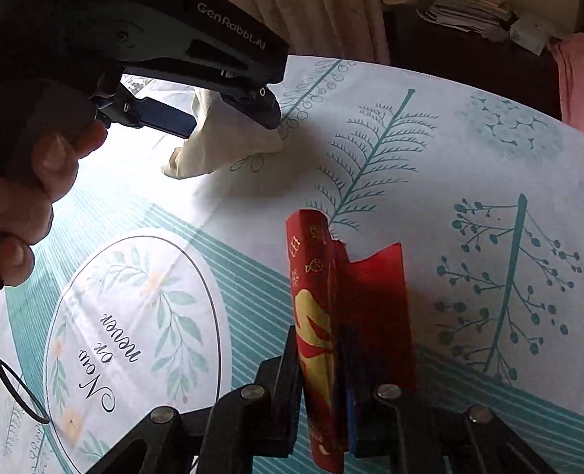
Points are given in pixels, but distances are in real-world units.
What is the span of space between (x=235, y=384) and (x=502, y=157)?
0.205 meters

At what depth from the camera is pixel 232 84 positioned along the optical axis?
0.396 feet

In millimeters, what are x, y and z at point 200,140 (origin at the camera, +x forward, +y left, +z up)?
(158, 52, 54)

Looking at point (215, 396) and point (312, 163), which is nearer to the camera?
point (215, 396)

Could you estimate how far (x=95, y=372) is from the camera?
0.159 metres

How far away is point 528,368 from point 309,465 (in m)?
0.107

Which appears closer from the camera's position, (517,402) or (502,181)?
(517,402)

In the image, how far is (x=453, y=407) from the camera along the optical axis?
97 mm

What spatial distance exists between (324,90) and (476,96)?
0.129 metres

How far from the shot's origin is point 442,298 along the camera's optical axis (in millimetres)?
123

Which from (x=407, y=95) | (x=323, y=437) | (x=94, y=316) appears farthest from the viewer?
(x=407, y=95)

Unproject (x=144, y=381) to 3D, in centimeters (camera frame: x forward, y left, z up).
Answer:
(14.5, 8.8, -8.2)

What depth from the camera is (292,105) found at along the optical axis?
9.29 inches

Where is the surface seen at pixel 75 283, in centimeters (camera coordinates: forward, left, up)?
(21.2, 19.3, -3.7)

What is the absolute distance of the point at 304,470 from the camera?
0.332ft

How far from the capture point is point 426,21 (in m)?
0.647

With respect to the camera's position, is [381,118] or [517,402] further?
[381,118]

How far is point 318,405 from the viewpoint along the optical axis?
79 millimetres

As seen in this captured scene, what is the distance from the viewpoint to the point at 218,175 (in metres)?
0.213

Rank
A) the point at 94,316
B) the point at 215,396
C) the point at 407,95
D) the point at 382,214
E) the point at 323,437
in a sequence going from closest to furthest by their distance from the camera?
the point at 323,437
the point at 215,396
the point at 382,214
the point at 94,316
the point at 407,95

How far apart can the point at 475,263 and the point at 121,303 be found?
0.218 metres

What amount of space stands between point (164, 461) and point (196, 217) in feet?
0.545

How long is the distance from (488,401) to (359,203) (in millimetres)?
123
